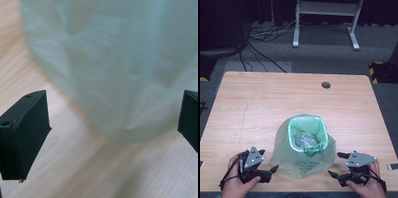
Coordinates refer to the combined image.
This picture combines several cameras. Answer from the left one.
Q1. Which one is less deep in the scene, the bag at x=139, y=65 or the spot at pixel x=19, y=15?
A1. The bag at x=139, y=65, I think.

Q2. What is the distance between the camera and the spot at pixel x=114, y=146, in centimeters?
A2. Close to 13.8 cm.

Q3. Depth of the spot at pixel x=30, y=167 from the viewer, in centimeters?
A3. 8.2 cm or so.

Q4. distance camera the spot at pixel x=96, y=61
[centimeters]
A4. 18.5 cm from the camera.

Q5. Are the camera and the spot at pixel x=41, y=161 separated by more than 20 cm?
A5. Nope.

